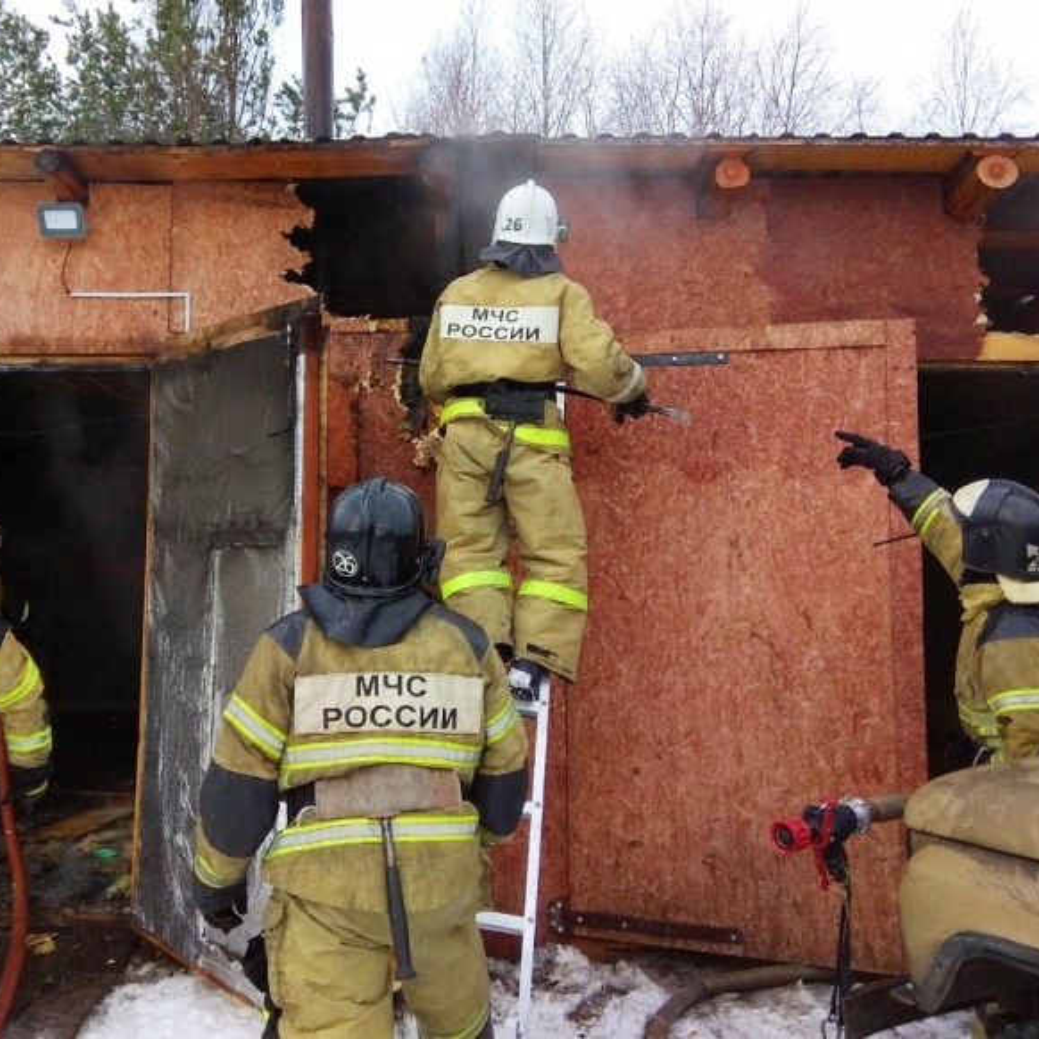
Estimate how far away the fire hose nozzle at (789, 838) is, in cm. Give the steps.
Edge pixels: (769, 834), (812, 834)
Real size ≈ 12.7 cm
Apparent size = 812 - 769 = 43 px
Focal length ≈ 950 px
Distance from the camera = focal length · real size / apparent size = 950 · 12.7 / 43 = 280.6 cm
